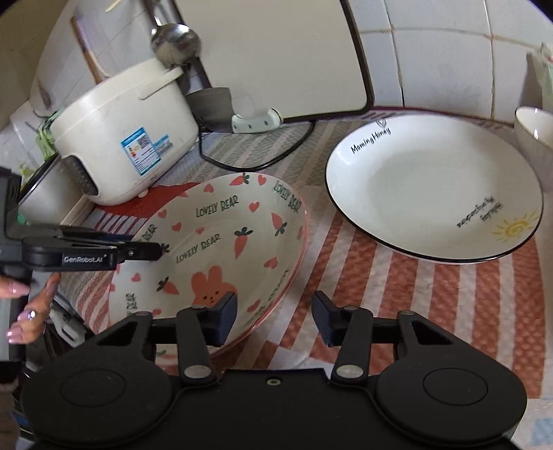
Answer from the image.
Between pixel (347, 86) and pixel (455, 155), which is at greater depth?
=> pixel (347, 86)
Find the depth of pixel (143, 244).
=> 0.225 m
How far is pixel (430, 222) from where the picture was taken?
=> 0.179 m
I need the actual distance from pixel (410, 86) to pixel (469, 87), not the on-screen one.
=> 0.097 m
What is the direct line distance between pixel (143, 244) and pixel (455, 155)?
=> 0.326 m
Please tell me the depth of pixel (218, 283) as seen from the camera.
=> 0.209 m
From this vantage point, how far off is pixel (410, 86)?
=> 0.294 m
